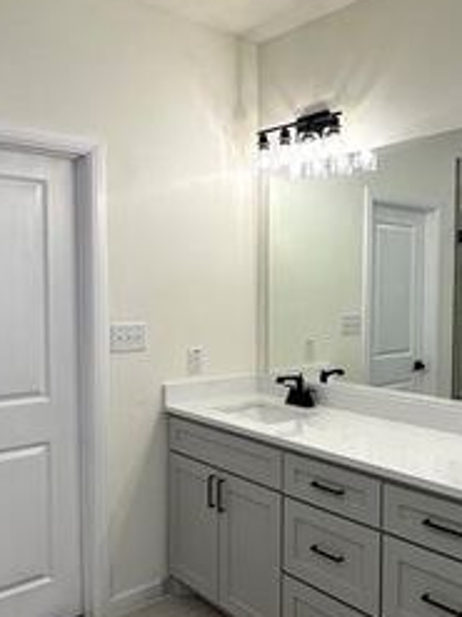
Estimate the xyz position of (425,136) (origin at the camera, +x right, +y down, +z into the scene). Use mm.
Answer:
(771, -669, 2354)

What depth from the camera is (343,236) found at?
274 cm

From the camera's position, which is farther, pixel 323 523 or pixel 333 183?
pixel 333 183

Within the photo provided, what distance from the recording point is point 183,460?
107 inches

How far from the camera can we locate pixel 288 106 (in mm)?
2885

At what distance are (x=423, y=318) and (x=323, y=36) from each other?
1322mm

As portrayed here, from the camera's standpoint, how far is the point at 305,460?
6.93 ft

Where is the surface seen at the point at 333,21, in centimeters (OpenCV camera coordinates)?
(46, -124, 266)

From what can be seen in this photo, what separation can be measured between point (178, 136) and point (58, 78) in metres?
0.55

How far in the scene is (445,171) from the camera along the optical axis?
7.62 feet

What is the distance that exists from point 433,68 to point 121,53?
4.17ft

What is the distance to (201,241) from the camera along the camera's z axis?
9.47 feet

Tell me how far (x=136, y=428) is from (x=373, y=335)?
1.10 m

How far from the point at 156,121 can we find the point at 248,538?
1770 mm

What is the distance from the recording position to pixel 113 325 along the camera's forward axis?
2.65 meters

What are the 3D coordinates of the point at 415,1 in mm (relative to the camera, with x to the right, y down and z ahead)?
(726, -1184, 2343)

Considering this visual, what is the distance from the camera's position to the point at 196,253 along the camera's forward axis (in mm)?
2869

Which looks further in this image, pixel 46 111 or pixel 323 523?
pixel 46 111

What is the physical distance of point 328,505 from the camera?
2028 millimetres

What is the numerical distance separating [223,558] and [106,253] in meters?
1.32
